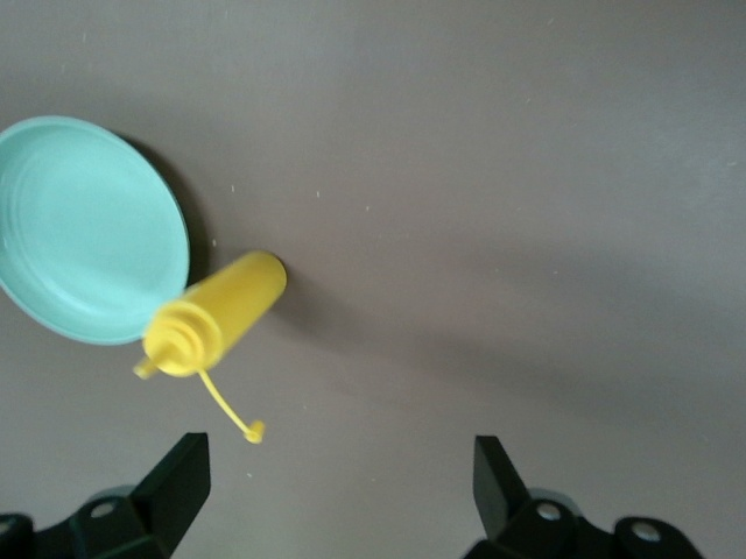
Operator: Reading the photo right to left like a line of Arabic text, do you come to the plate at (94, 241) before or after the photo's centre?
Robot: After.
Operator: Going by the picture, should the yellow squeeze bottle at (195, 328) be shifted left or right to make it more off-centre?
Robot: Left.
